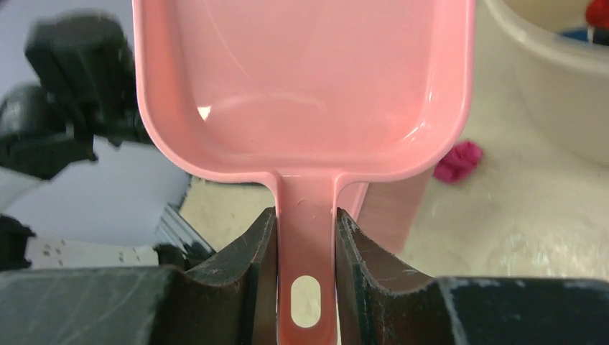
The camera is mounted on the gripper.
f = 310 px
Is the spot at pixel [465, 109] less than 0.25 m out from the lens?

yes

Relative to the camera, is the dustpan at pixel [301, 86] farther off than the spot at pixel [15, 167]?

no

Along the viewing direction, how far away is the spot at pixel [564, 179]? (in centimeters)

Close to 35.4 cm.

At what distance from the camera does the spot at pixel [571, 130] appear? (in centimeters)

Approximately 30.7 cm.

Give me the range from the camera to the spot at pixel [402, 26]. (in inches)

5.8 in or so.

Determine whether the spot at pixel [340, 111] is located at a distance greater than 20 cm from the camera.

no

